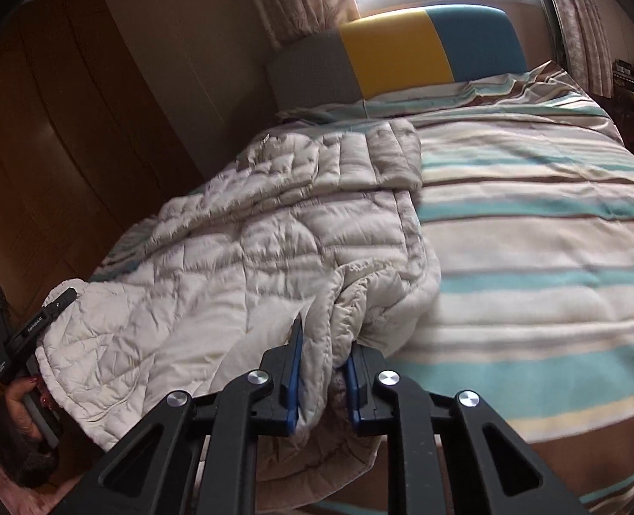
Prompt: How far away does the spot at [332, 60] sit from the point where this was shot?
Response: 0.855m

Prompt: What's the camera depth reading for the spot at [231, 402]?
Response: 0.064m

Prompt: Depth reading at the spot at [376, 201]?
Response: 0.290m

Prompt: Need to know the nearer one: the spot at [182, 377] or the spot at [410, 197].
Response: The spot at [182, 377]

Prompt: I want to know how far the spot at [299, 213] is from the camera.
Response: 0.327m

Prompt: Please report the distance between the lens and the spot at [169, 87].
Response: 1.308m

